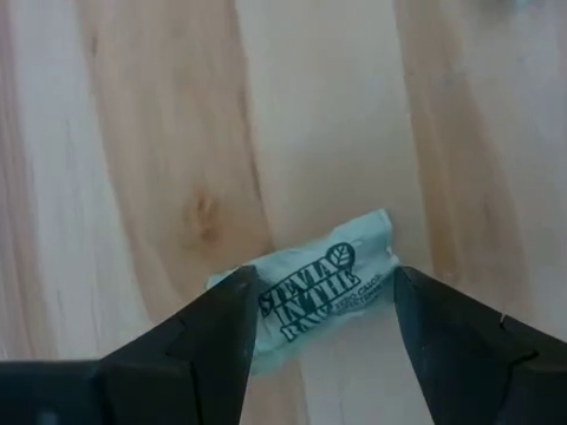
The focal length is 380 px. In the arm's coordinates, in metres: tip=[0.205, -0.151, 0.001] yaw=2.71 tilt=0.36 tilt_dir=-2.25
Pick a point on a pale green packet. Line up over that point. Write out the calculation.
Pale green packet: at (327, 276)
Going straight down, the gripper lands at: (327, 283)
Offset right in the image: about -0.001 m
Offset up in the image: about 0.002 m
Image right, in the arm's axes = (cos(yaw), sin(yaw)) = (cos(2.71), sin(2.71)) = (-0.908, 0.418)
Image up, in the arm's axes = (-sin(yaw), cos(yaw)) = (-0.418, -0.908)
Move = offset right * image right + offset up * image up = -0.001 * (-0.908, 0.418) + 0.002 * (-0.418, -0.908) = (0.000, -0.002) m
New position = tip + move = (0.205, -0.151) + (0.000, -0.002) = (0.205, -0.153) m
Length of the move = sqrt(0.000^2 + (-0.002)^2) = 0.002 m
Lined up before the move (within 0.02 m)? 0.002 < 0.02, so yes
